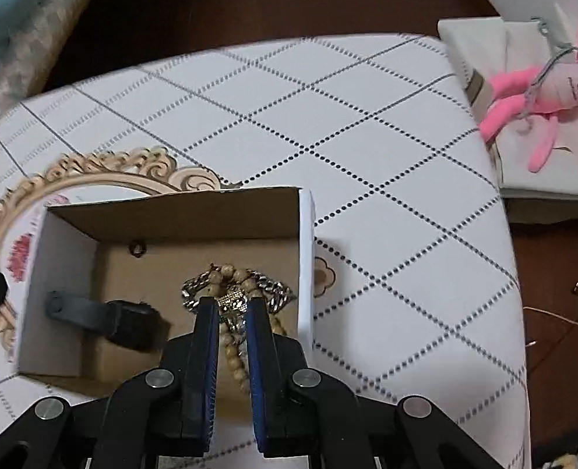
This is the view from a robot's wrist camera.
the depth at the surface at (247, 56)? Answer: 13in
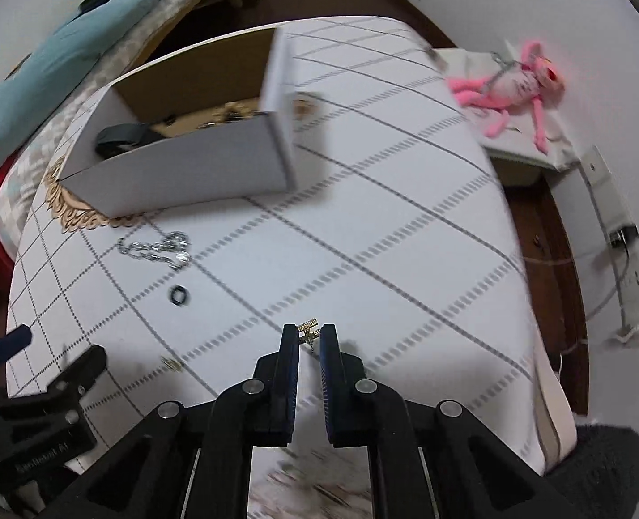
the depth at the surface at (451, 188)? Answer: 7in
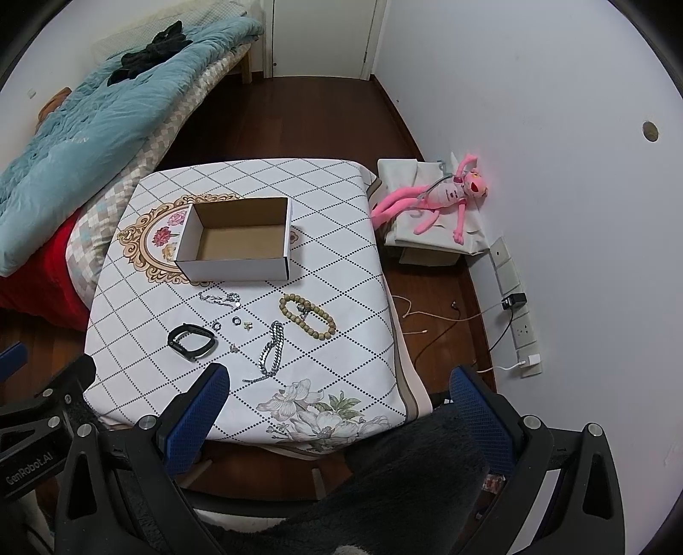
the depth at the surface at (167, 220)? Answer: 18in
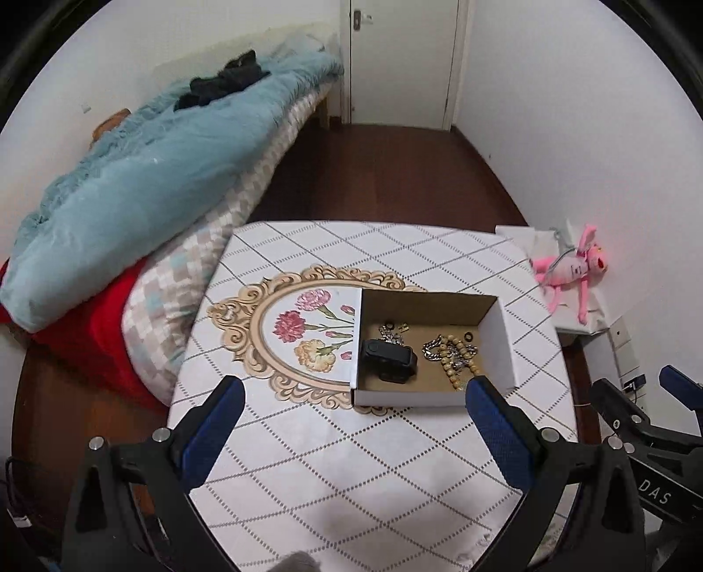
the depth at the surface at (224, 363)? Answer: 13in
